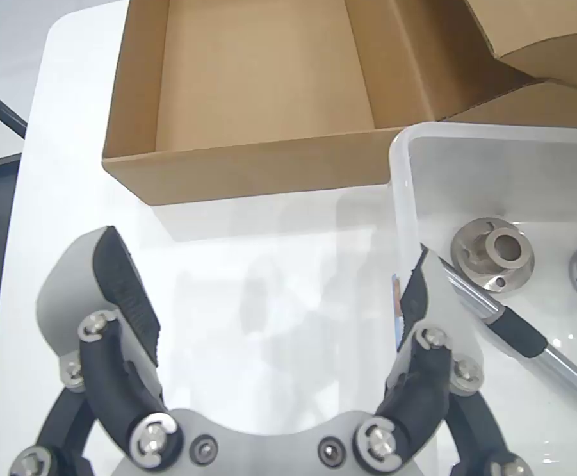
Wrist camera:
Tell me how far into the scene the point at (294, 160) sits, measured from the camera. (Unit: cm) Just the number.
22.5
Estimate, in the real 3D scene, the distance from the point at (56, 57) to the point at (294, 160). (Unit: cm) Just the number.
36.5
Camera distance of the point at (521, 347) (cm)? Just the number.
21.6
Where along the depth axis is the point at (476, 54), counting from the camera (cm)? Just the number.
22.5
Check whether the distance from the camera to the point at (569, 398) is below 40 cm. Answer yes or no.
yes
